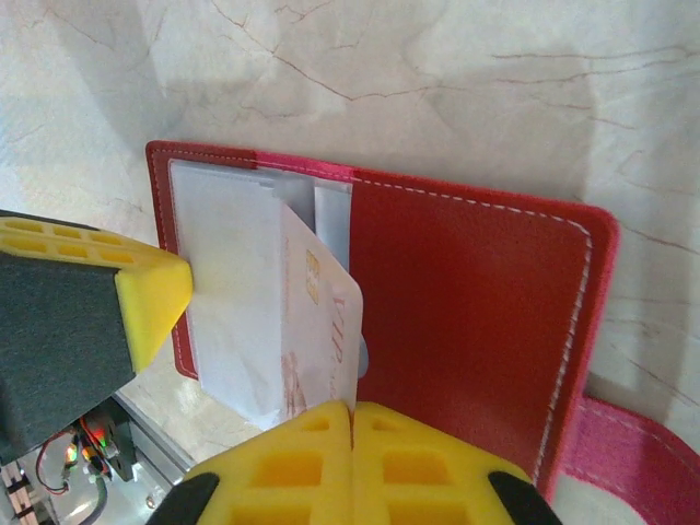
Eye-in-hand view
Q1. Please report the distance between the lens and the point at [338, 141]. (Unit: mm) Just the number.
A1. 113

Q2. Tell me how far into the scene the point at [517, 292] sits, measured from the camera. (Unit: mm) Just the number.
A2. 88

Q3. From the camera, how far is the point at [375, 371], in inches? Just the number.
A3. 4.7

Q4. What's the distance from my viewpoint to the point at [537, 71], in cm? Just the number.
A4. 7.9

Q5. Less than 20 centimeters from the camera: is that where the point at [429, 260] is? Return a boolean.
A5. true

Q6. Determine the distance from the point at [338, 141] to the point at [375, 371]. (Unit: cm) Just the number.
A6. 6.3

